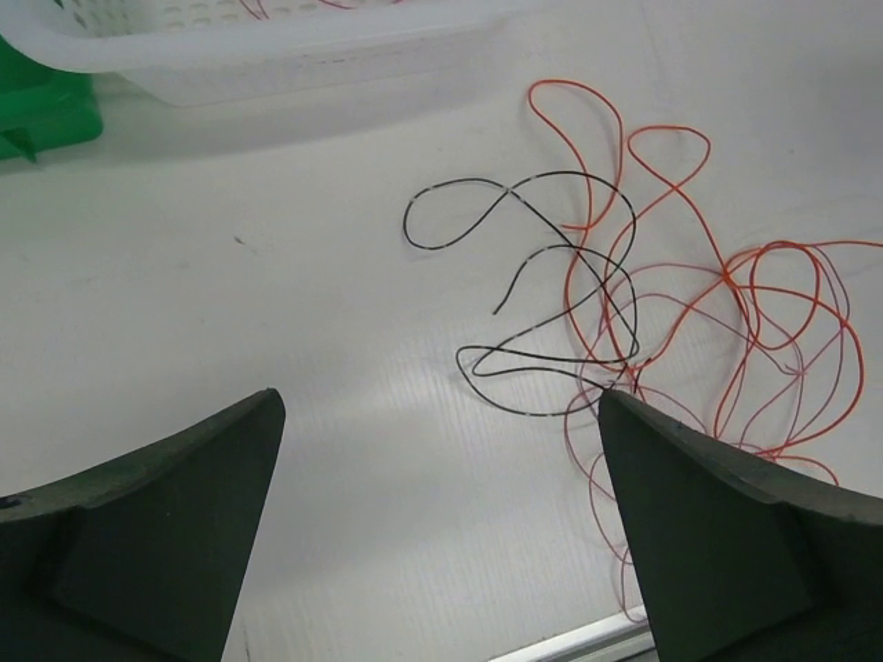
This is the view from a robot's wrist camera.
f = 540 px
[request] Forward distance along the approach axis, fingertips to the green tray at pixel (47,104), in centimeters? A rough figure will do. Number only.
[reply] 16
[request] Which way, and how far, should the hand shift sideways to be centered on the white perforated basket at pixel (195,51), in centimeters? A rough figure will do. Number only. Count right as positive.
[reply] -10
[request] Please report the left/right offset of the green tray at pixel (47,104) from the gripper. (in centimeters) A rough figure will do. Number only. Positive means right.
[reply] -19
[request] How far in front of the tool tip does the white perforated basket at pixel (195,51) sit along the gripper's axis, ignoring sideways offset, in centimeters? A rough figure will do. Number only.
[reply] 15
